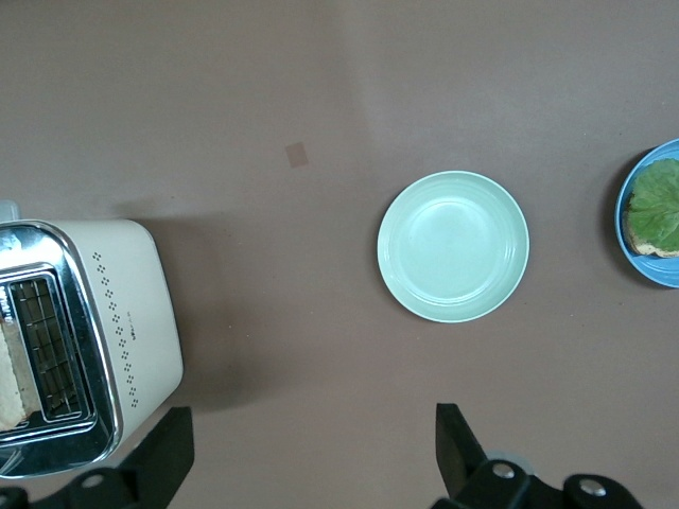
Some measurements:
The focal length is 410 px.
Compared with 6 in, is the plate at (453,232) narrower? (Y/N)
N

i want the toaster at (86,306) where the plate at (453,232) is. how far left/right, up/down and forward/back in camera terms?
right by 15.3 in, then up by 3.1 in, then forward by 6.5 in

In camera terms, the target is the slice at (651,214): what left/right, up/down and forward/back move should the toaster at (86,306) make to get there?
right by 25.0 in, then up by 4.0 in, then forward by 5.4 in

